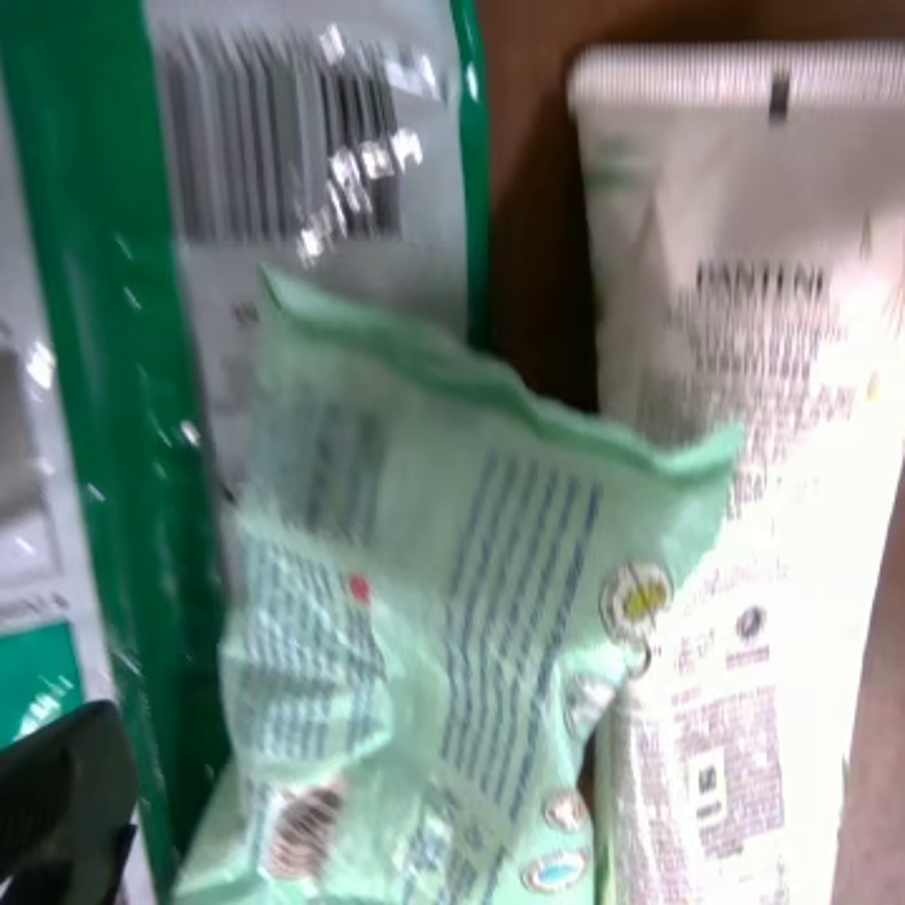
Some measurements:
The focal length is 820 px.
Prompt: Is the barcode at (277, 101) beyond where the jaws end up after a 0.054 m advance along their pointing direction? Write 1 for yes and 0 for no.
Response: 1

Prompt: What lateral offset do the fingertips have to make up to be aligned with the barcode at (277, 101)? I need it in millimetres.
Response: Left: 43 mm.

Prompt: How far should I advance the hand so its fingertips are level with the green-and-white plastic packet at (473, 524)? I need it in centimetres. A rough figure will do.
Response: 3 cm.

